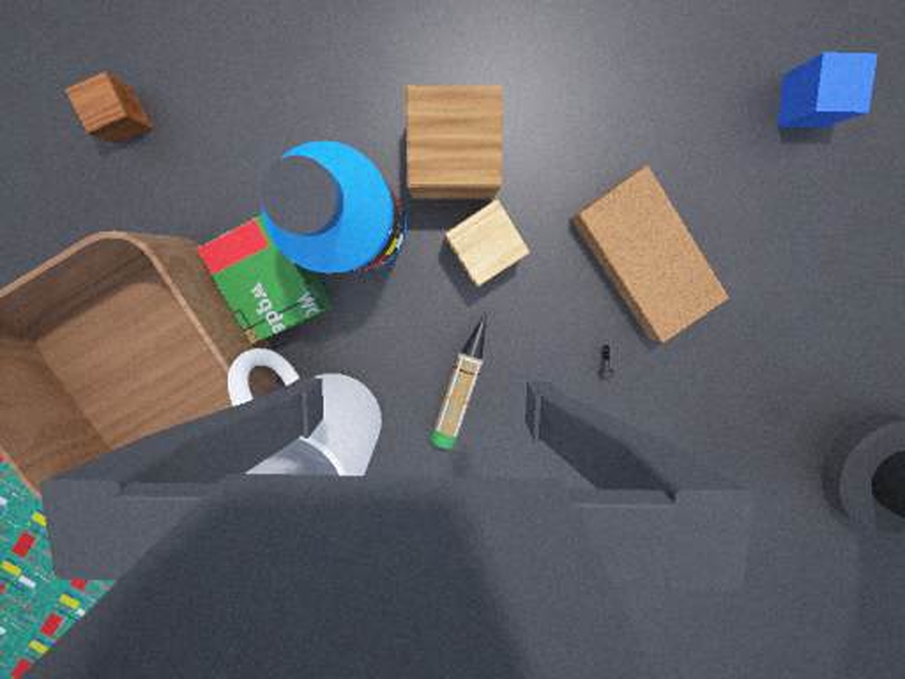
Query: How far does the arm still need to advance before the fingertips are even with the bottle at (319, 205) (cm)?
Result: 2.3 cm
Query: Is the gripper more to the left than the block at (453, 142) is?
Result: yes
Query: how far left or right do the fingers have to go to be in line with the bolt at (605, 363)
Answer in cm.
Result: right by 12.0 cm
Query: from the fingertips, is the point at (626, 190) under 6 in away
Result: no
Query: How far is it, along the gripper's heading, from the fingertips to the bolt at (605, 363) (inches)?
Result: 6.3 in
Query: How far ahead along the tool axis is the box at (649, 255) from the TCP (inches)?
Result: 5.7 in
